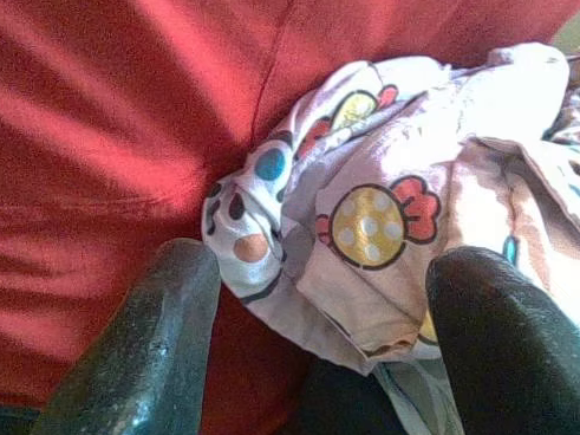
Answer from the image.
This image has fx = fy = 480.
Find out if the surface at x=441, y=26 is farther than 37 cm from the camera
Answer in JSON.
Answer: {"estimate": true}
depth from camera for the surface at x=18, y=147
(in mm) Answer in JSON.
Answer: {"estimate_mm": 256}
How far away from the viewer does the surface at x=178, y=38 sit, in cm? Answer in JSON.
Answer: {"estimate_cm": 27.5}
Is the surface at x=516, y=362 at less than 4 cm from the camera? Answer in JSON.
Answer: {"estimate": false}
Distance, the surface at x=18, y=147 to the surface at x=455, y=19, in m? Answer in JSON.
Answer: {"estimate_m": 0.461}
